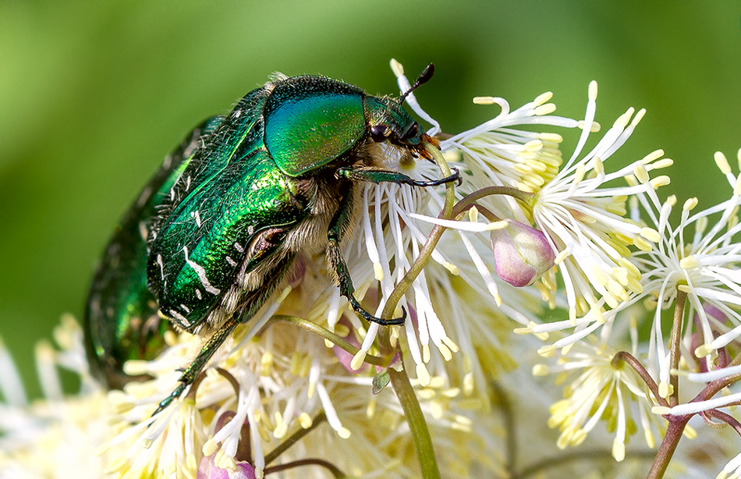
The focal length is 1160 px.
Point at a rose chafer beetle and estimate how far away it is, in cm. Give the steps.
Pixel: (245, 217)
Edge pixels: (89, 351), (432, 67)
Size in the image = √((432 - 89)² + (351 - 67)²) = 445 px
Actual size ≈ 2.4 cm
Distance from the camera = focal length · actual size / size in the image = 1160 · 2.4 / 445 = 6.3 cm
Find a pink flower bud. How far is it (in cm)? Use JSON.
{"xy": [521, 253], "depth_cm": 5.8}
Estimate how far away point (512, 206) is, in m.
0.061
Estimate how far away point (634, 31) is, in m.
0.089
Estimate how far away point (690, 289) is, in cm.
5.8
